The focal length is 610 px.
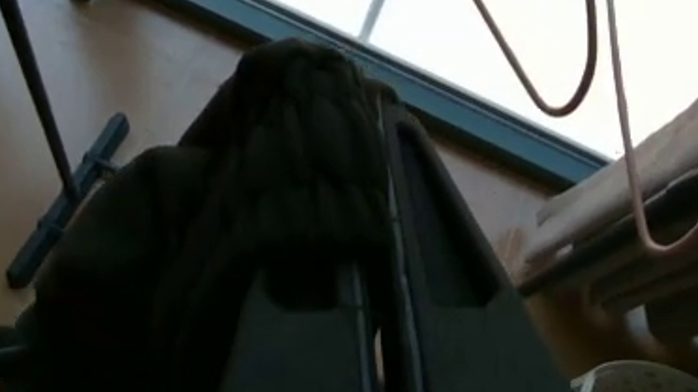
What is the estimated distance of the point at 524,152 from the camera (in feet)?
4.794

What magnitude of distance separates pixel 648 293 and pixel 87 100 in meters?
1.227

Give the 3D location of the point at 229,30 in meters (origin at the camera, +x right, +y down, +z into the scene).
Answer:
(-0.288, -0.400, 1.432)

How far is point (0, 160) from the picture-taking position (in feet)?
3.928

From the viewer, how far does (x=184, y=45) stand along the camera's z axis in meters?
1.408

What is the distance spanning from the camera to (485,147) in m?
1.461

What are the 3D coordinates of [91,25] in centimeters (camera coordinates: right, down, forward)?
(-61.0, -40.4, 137.6)

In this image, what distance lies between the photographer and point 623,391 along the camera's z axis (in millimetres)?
1110

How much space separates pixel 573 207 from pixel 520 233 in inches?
8.44

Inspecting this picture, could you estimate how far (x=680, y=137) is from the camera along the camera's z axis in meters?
0.948

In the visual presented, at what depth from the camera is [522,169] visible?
1489mm

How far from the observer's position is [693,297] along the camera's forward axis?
3.937 ft

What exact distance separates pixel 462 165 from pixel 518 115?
21.1 centimetres

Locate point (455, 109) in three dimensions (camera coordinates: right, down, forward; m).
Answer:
(0.257, -0.211, 1.482)

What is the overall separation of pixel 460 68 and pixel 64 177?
951 mm

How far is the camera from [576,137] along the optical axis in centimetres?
152.6

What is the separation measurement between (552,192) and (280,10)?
797mm
